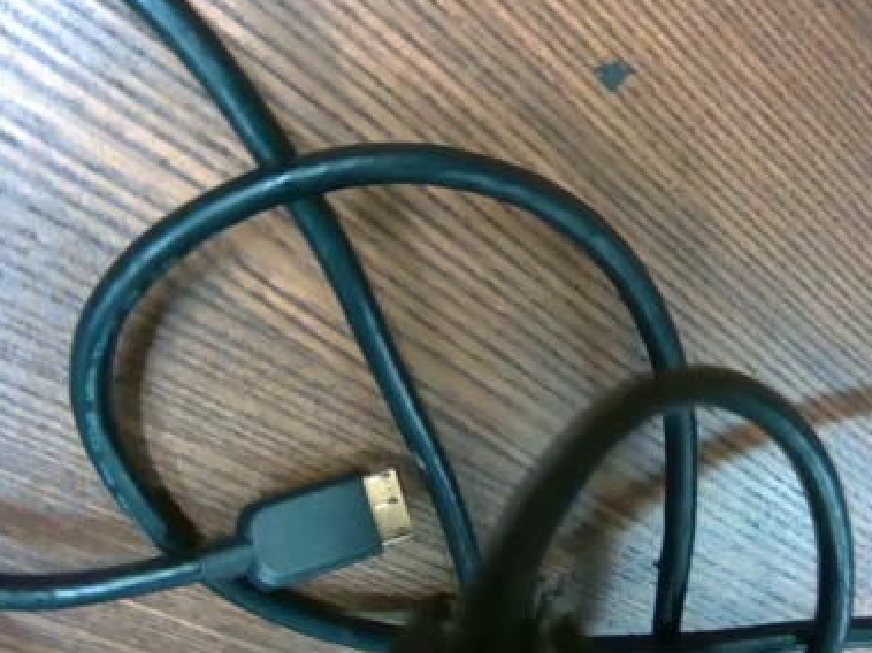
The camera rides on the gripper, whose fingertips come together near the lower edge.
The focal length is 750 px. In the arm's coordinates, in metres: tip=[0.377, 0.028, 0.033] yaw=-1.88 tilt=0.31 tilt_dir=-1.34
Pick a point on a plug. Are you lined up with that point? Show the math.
Plug: at (325, 527)
Spot straight below the gripper: (437, 494)
Gap right in the picture ≈ -0.021 m
Gap up in the picture ≈ -0.001 m
Picture right, in the arm's axes = (cos(yaw), sin(yaw)) = (cos(-1.88), sin(-1.88)) = (-0.304, -0.953)
Picture up, in the arm's axes = (-sin(yaw), cos(yaw)) = (0.953, -0.304)
Move = gap right * picture right + gap up * picture up = -0.021 * (-0.304, -0.953) + (-0.001) * (0.953, -0.304) = (0.005, 0.020) m
New position = tip + move = (0.377, 0.028) + (0.005, 0.020) = (0.382, 0.048) m
Length of the move = sqrt(0.005^2 + 0.020^2) = 0.021 m
Lined up (within 0.02 m)? 0.021 >= 0.02, so no
